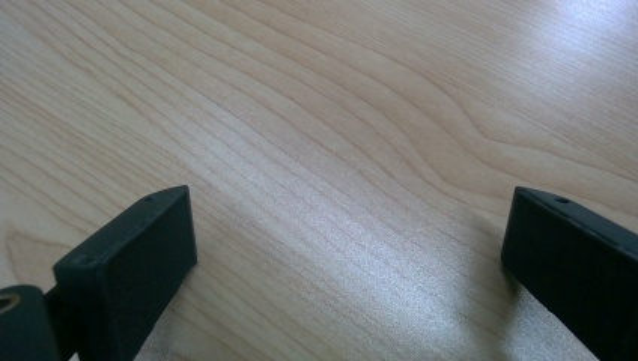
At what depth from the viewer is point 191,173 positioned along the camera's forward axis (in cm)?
11.1

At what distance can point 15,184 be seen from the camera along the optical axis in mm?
110

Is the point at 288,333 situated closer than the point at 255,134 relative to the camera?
Yes

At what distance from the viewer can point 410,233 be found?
102 millimetres

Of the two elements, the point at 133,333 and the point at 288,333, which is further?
the point at 288,333

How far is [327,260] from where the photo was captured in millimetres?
98

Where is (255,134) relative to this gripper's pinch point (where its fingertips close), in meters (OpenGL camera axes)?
(-0.032, 0.023, -0.006)

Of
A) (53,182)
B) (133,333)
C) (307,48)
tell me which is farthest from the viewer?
(307,48)

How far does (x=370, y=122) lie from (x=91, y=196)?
0.099 m

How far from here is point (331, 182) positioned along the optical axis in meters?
0.109

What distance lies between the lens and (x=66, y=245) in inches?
3.96

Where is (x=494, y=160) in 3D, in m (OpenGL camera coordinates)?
(0.061, 0.007, -0.113)

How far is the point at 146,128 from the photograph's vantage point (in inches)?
4.71

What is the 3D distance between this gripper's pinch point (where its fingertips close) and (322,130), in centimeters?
2.7

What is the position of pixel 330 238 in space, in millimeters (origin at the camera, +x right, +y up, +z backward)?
(4, -18, -101)

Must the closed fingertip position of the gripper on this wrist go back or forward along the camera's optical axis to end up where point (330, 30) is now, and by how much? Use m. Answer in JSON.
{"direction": "forward", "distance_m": 0.030}

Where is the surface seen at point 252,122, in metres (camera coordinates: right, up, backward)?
(-0.024, 0.021, -0.121)

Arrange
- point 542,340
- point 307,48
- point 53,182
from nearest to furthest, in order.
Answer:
point 542,340 < point 53,182 < point 307,48

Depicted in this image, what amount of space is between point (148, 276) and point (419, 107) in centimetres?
10.4

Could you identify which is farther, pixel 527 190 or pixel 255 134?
pixel 255 134

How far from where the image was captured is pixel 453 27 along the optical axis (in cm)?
14.3

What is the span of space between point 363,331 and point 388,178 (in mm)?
48

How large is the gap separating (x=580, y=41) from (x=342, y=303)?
0.149 meters

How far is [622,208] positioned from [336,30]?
0.123 meters

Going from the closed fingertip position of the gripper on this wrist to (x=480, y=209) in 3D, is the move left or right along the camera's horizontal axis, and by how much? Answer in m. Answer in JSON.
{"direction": "right", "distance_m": 0.043}

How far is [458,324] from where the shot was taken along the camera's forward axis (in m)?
0.090
